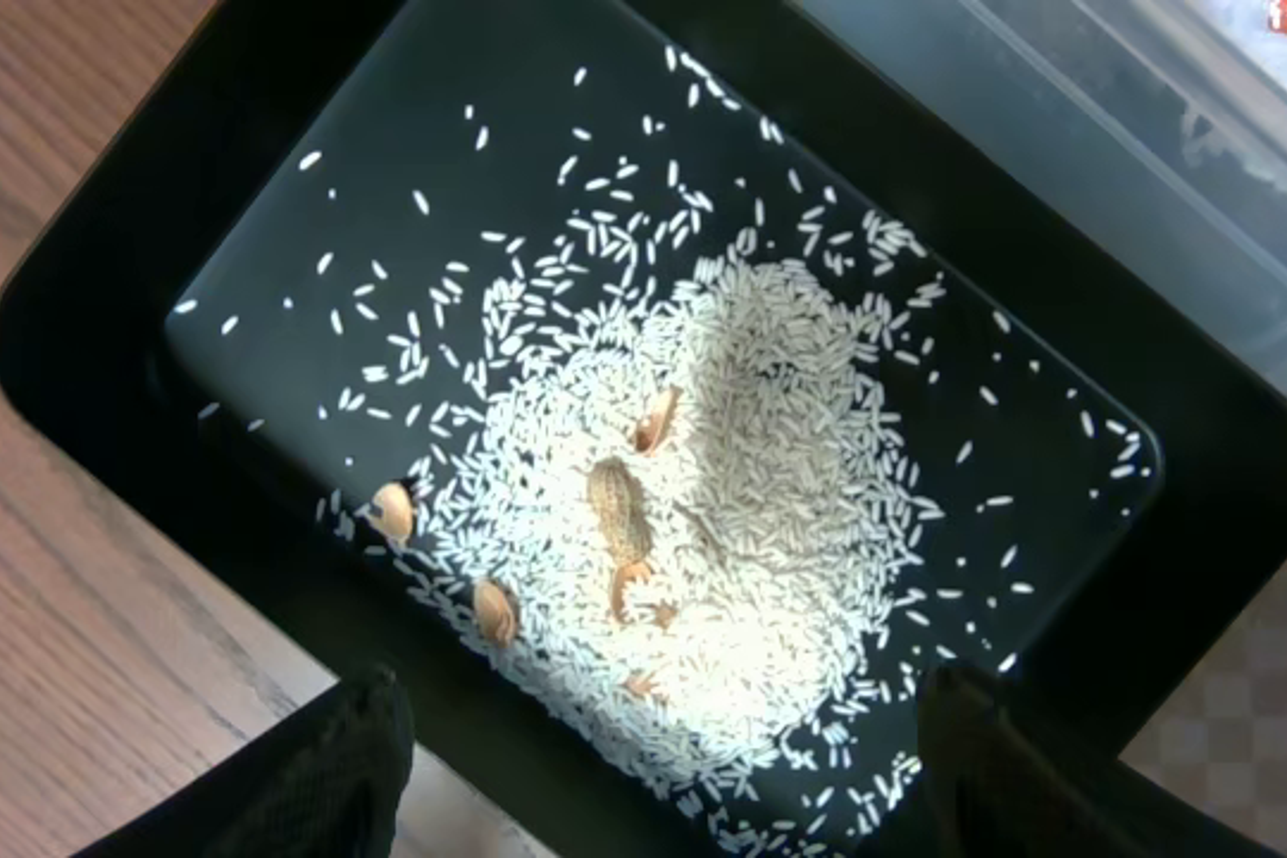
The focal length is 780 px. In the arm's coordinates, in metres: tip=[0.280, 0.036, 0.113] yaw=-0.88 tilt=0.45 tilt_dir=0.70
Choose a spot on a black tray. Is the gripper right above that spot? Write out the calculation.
Black tray: at (86, 368)
Where the gripper would land: (653, 550)
Error right in the image ≈ -0.149 m
Error up in the image ≈ 0.046 m
Image right, in the arm's axes = (cos(yaw), sin(yaw)) = (cos(-0.88), sin(-0.88)) = (0.637, -0.771)
Image up, in the arm's axes = (-sin(yaw), cos(yaw)) = (0.771, 0.637)
Move = error right * image right + error up * image up = -0.149 * (0.637, -0.771) + 0.046 * (0.771, 0.637) = (-0.059, 0.144) m
New position = tip + move = (0.280, 0.036) + (-0.059, 0.144) = (0.221, 0.180) m
Distance to move = sqrt((-0.059)^2 + 0.144^2) = 0.156 m
Lined up (within 0.02 m)? 0.156 >= 0.02, so no
